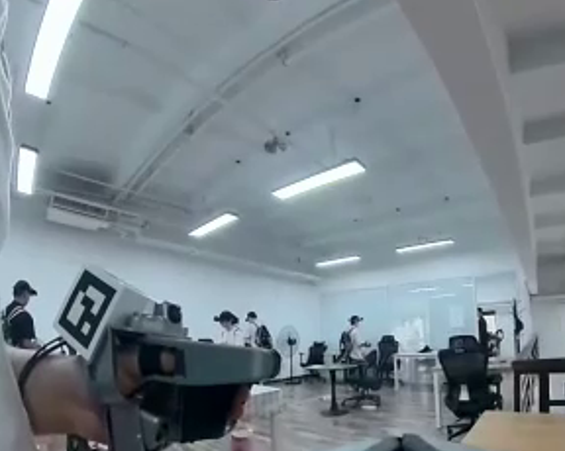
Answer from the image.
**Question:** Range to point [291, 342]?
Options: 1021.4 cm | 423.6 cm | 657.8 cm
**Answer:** 657.8 cm

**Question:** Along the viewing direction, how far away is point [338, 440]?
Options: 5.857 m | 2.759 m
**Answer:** 2.759 m

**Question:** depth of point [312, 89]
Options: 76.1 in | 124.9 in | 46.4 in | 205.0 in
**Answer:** 124.9 in

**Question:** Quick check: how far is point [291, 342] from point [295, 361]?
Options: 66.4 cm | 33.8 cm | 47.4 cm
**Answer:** 47.4 cm

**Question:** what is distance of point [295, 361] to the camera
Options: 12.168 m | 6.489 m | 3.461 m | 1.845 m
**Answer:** 6.489 m

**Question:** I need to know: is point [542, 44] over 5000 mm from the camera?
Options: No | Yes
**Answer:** No

